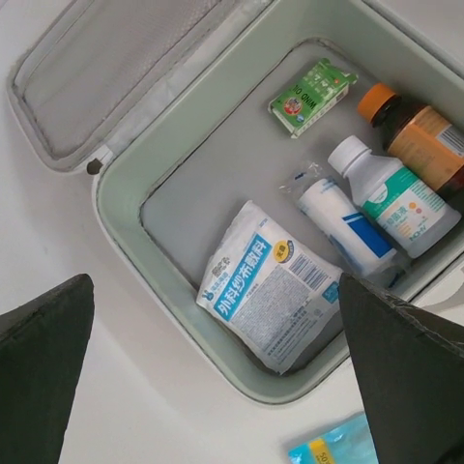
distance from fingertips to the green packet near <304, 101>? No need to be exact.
0.24m
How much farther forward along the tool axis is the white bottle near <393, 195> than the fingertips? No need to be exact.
0.13m
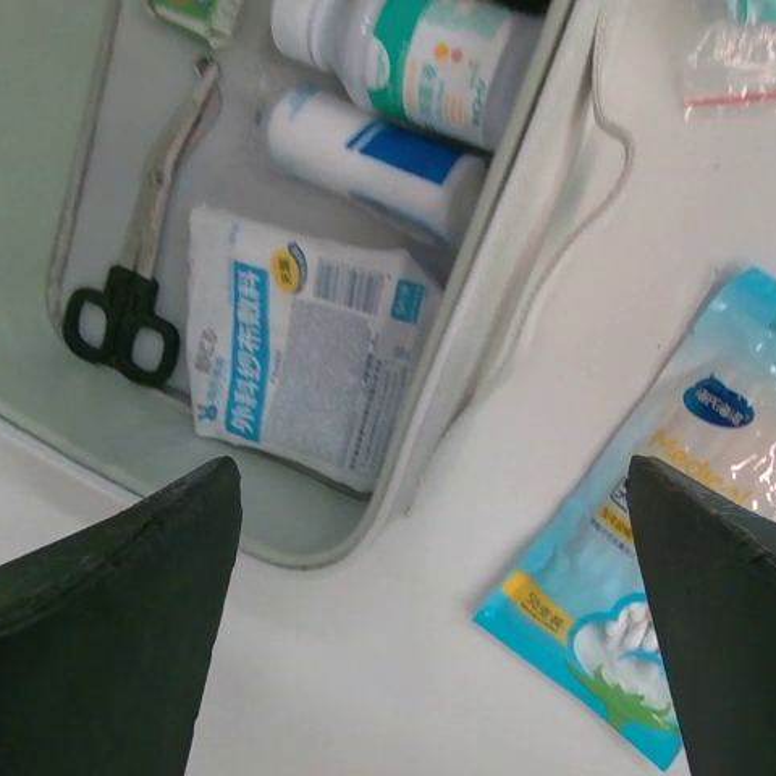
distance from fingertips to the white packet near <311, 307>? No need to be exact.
0.15m
